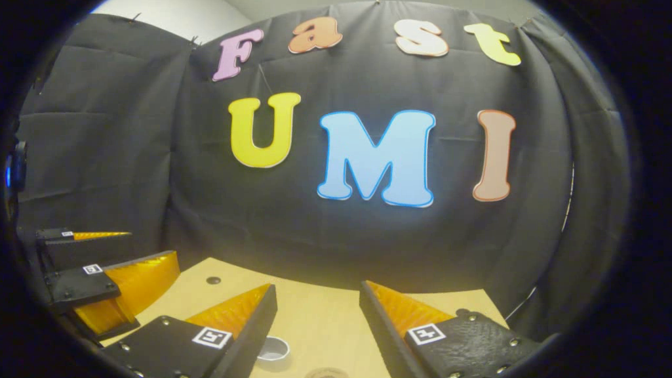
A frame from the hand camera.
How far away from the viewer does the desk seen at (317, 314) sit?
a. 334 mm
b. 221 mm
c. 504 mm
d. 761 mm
c
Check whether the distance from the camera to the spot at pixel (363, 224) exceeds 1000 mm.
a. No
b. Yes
a
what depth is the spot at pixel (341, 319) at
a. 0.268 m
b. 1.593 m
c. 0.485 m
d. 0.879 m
c
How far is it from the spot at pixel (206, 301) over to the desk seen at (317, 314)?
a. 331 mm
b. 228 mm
a
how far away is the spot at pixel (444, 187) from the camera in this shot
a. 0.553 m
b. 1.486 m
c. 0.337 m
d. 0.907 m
a
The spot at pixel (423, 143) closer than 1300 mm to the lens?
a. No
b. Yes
b
